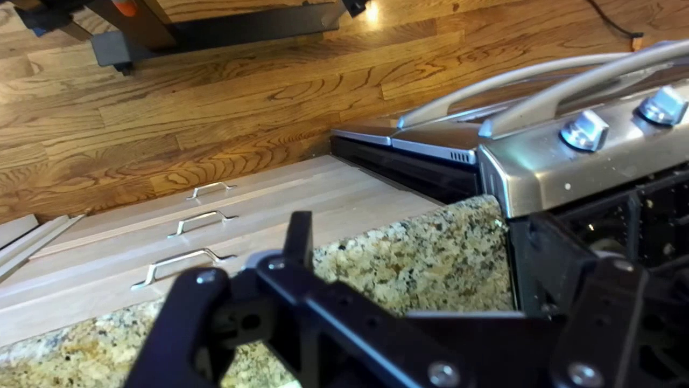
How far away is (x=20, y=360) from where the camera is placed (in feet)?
1.177

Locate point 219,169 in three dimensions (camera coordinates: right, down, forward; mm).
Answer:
(-442, -88, 1366)

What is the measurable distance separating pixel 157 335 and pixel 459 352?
0.065m

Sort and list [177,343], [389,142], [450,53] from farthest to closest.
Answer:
1. [450,53]
2. [389,142]
3. [177,343]

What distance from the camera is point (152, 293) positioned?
1.376 ft

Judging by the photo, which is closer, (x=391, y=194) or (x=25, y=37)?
(x=391, y=194)

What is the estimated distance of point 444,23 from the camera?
1.498 m

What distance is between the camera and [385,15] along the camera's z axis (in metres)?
1.428

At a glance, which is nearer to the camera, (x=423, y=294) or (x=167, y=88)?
(x=423, y=294)

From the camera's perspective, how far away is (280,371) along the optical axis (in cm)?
43.6

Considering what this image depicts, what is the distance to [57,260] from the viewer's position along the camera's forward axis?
72.0cm

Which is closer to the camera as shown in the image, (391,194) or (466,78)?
(391,194)

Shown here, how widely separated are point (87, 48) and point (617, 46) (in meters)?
2.052

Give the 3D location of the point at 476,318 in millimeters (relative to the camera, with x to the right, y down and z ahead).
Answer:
(32, 30, 96)

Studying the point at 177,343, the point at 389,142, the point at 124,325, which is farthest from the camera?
the point at 389,142

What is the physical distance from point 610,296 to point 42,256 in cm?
94.4

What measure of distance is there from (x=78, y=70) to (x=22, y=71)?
0.147 meters

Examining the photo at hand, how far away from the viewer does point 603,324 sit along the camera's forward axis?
85 mm

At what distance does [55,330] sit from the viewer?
0.381 m

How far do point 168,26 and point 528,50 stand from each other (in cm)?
135.6

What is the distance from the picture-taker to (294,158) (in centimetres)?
142.8

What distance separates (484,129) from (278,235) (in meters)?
0.316

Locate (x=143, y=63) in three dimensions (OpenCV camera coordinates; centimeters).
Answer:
(-64.0, -41.4, 124.3)
